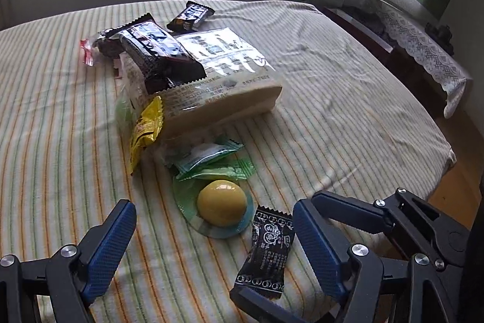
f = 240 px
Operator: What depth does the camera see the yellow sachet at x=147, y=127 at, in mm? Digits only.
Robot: 121
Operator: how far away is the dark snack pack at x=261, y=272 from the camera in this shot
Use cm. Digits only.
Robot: 11.2
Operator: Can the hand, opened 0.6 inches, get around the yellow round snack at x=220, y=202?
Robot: no
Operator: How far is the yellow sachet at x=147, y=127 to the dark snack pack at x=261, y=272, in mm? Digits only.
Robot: 99
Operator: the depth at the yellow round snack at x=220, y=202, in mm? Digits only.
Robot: 126
